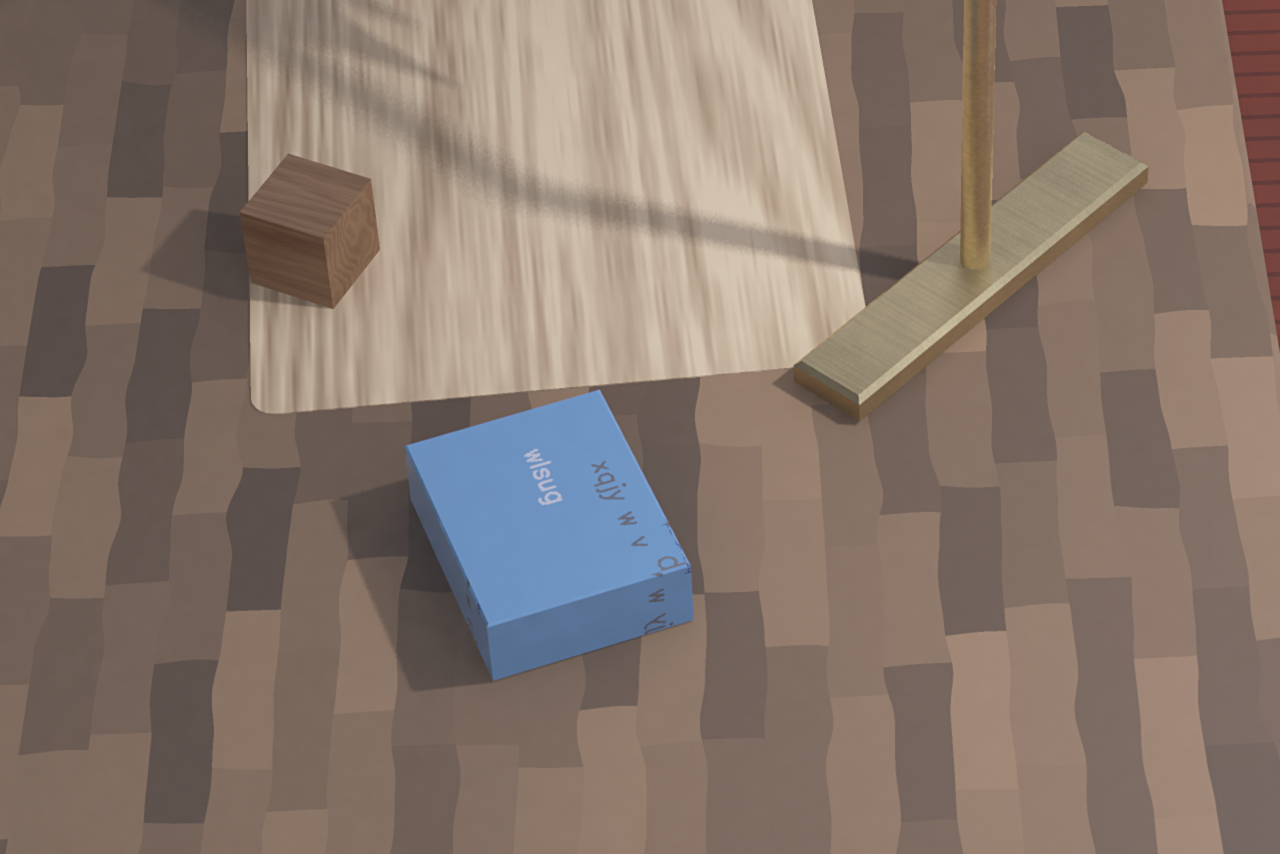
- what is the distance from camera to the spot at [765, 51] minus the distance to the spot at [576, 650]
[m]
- 0.21 m
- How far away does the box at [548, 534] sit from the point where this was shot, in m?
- 1.26 m
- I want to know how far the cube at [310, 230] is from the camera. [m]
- 1.36 m
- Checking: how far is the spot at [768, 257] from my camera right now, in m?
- 1.39 m
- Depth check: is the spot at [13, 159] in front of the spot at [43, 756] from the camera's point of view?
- No
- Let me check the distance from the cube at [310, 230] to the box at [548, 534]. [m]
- 0.17 m
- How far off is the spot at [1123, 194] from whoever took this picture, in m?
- 1.40 m
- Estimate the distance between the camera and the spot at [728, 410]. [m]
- 1.34 m
